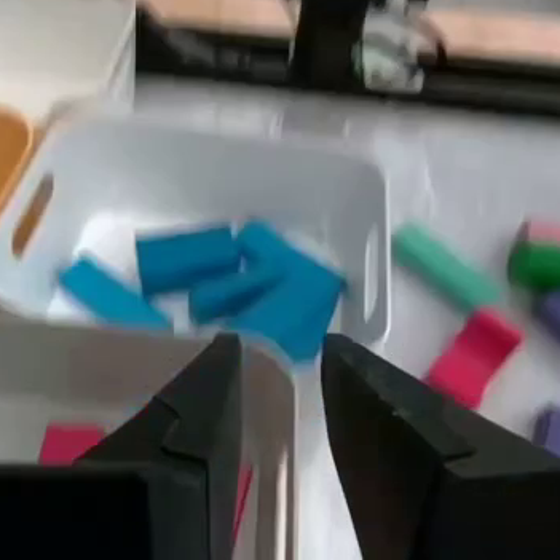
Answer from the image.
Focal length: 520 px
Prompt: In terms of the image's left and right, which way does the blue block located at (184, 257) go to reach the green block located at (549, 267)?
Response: right

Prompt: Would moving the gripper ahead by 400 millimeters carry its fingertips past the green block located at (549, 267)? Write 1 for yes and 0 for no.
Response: 1

